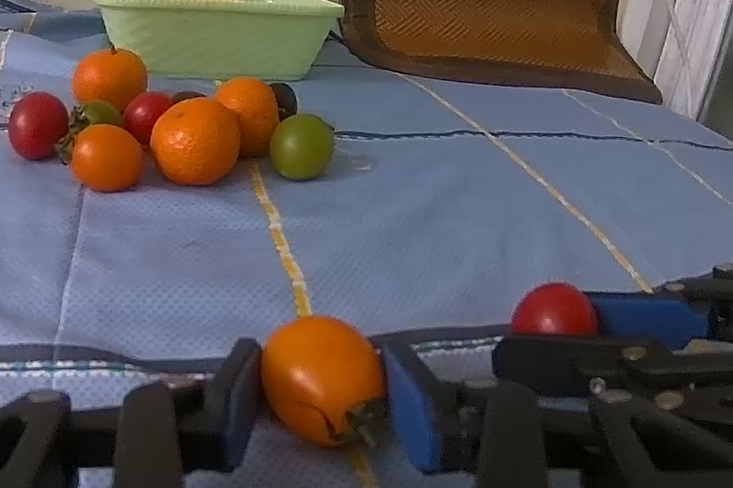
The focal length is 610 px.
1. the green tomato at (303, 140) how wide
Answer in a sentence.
The span of the green tomato at (303, 140) from edge to edge is 2.8 centimeters.
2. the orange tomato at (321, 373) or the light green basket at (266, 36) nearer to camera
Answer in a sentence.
Checking the orange tomato at (321, 373) against the light green basket at (266, 36), the one with less depth is the orange tomato.
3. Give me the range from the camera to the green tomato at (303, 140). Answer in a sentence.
The estimated depth of the green tomato at (303, 140) from the camera is 26.2 centimeters.
